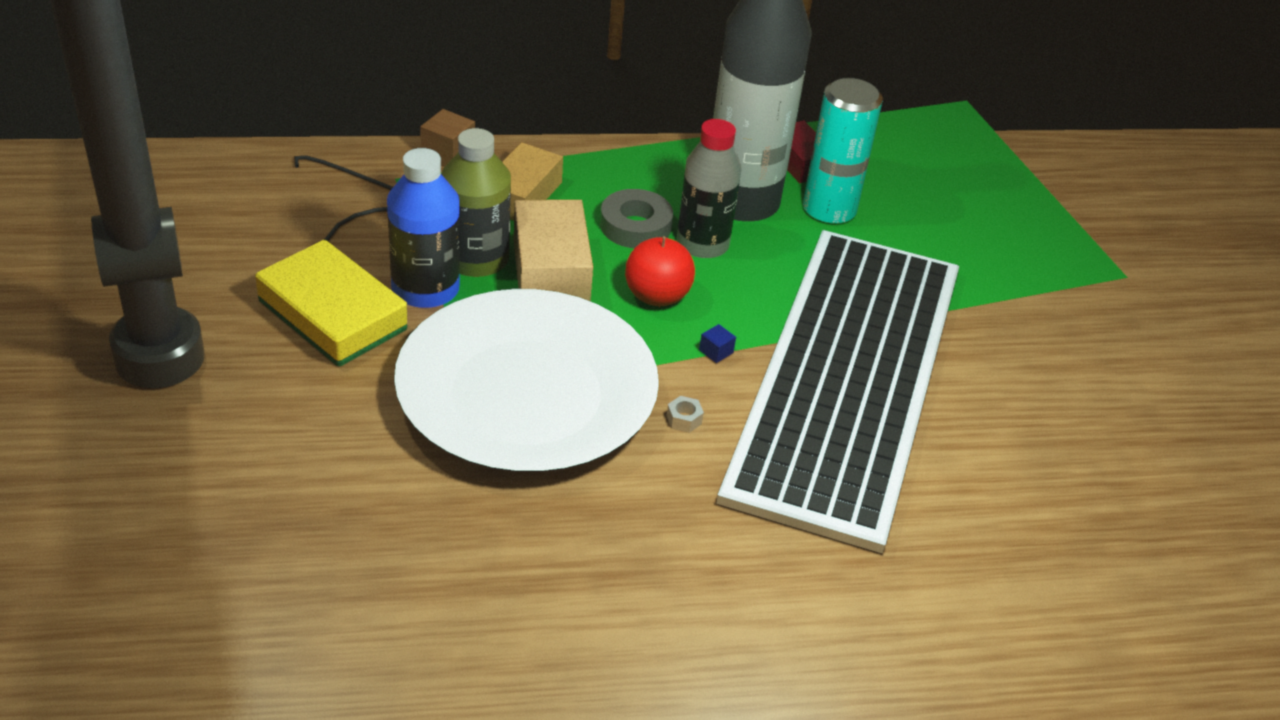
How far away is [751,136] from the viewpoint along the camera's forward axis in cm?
129.8

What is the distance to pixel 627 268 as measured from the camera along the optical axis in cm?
124.2

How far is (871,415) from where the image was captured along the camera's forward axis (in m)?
1.157

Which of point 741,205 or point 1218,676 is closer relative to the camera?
point 1218,676

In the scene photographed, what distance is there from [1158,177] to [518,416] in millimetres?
753

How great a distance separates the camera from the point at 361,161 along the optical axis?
1.385m

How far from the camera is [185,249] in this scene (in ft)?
4.156

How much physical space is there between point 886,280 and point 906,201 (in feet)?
0.504

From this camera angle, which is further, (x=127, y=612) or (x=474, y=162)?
(x=474, y=162)

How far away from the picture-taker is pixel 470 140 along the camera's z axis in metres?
1.204

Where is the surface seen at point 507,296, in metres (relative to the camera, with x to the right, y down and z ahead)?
(-0.113, -0.054, 1.221)

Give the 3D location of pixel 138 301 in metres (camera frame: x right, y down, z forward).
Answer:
(-0.383, -0.045, 1.091)

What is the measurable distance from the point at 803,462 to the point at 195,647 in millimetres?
466

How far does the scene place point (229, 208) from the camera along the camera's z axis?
1315 millimetres

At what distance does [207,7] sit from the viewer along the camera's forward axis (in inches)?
120.31

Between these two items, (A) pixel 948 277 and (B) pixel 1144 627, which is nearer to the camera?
(B) pixel 1144 627

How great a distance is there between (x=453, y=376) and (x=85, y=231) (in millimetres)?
380
